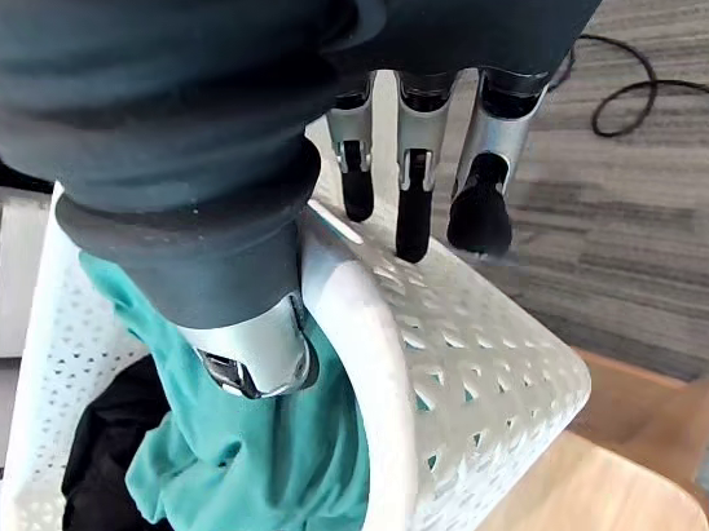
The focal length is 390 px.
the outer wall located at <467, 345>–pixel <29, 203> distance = 472 mm
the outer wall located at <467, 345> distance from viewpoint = 110 mm
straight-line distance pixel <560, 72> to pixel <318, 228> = 700 mm
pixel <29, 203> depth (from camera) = 398 mm
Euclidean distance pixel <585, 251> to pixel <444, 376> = 557 mm
